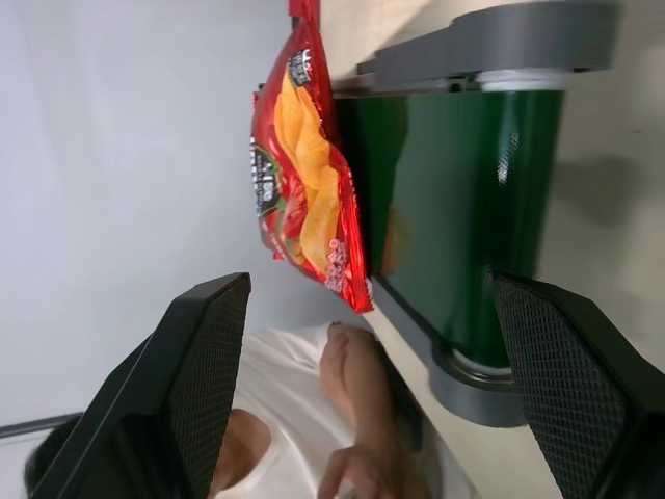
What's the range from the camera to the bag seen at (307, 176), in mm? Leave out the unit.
221

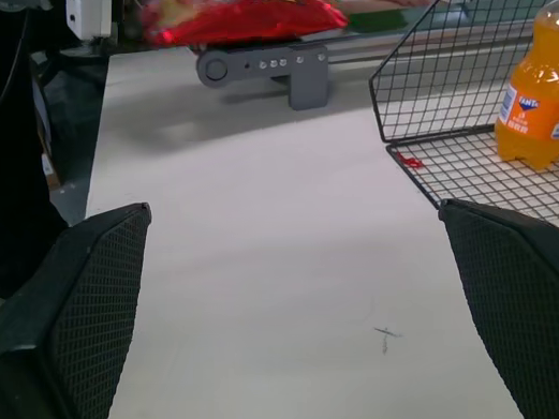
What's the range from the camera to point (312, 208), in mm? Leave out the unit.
336

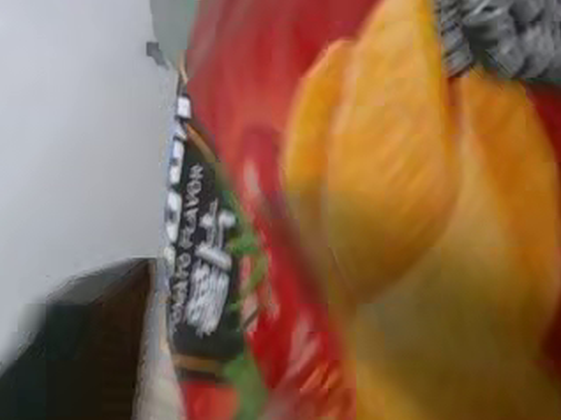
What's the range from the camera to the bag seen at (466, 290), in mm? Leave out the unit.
78

